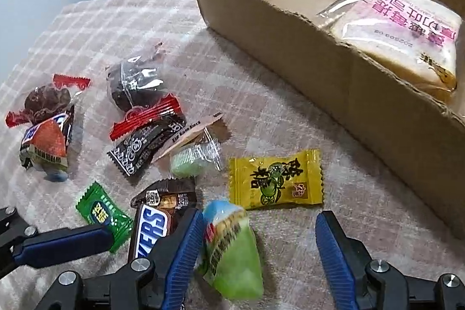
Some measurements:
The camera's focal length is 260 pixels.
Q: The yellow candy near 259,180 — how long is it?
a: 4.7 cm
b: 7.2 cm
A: a
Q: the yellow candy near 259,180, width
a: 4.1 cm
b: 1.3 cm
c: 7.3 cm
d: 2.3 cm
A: d
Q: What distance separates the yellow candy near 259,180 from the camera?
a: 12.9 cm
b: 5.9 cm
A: a
